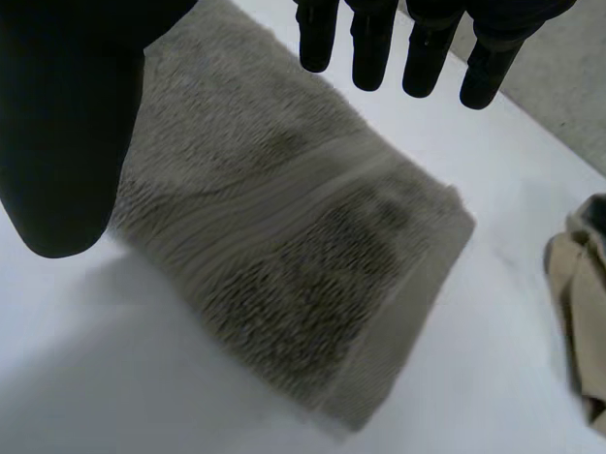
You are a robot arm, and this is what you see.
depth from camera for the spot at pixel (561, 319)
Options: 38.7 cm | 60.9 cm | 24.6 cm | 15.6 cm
24.6 cm
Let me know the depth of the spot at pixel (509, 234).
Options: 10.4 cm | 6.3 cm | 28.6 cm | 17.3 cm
28.6 cm
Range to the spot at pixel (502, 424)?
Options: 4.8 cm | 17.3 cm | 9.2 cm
17.3 cm
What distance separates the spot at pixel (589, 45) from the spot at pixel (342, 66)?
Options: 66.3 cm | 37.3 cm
37.3 cm
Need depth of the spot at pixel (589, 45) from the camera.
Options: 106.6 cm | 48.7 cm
48.7 cm
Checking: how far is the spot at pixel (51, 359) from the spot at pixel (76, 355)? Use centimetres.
0.6 cm
